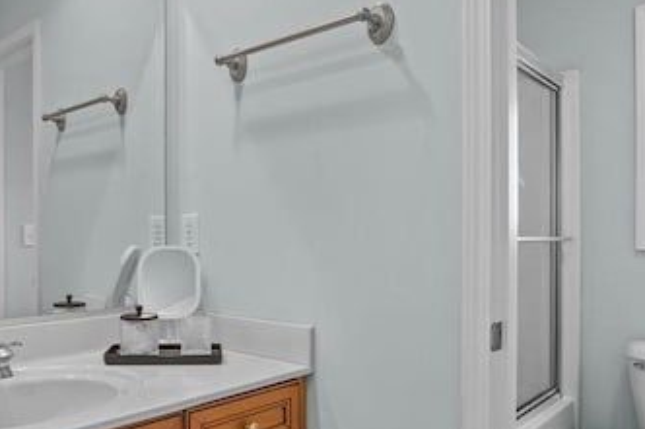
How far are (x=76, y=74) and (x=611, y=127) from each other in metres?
2.23

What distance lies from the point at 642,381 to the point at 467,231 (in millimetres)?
1651

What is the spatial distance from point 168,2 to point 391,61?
87cm

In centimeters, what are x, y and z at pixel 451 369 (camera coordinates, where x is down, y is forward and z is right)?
(34, 135, 27)

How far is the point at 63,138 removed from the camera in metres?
1.65

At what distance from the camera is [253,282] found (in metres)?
1.67

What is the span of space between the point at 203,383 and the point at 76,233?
666 mm

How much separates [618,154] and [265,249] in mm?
1822

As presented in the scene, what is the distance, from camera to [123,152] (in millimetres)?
1795

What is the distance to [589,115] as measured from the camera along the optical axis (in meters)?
2.86

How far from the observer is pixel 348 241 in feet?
4.94

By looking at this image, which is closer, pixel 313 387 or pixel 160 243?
pixel 313 387

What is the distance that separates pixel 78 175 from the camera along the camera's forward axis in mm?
1680

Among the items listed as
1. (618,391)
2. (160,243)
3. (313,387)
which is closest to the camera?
(313,387)

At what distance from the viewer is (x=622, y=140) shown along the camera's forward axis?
278 centimetres

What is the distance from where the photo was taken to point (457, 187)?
1.36 meters

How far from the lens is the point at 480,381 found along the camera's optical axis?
1.31 metres

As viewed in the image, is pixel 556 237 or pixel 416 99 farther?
pixel 556 237

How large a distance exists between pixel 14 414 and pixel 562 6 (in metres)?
2.80

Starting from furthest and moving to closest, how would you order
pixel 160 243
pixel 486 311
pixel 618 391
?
pixel 618 391 > pixel 160 243 > pixel 486 311

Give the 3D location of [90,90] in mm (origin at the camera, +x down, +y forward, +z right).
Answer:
(-384, 1742, -715)

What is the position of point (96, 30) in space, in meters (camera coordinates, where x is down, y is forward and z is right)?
(-0.57, 1.74, -0.69)

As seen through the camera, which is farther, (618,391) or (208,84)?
(618,391)
